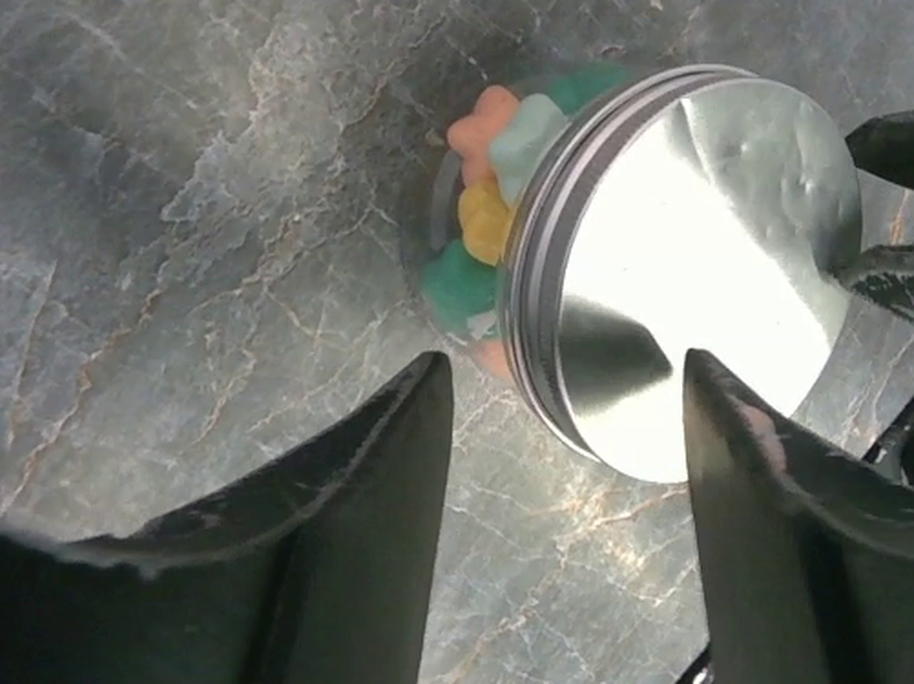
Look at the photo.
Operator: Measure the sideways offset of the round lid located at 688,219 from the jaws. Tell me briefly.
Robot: Best guess: 0.9 inches right.
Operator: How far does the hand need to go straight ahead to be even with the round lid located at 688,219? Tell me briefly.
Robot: Still 0.7 inches.
